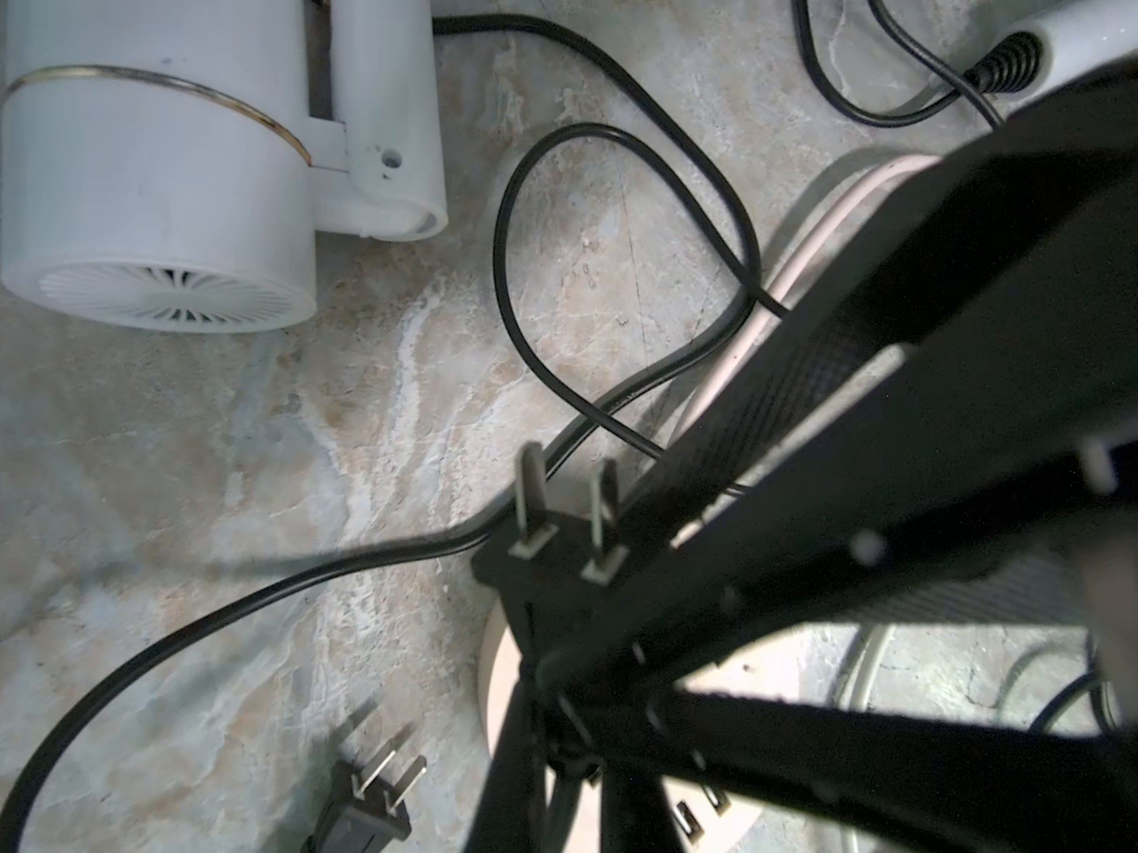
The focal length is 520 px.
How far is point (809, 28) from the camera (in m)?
0.24
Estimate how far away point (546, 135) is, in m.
0.21
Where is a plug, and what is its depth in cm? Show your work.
Position in the image: (362, 820)
Opposite edges: (333, 790), (409, 819)
Size in pixels = √((409 − 333)² + (819 − 790)²) = 81 px
Actual size ≈ 2.6 cm
Distance from the camera = focal length × actual size / size in pixels = 520 × 2.6 / 81 = 16.7 cm
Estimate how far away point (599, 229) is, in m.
0.21
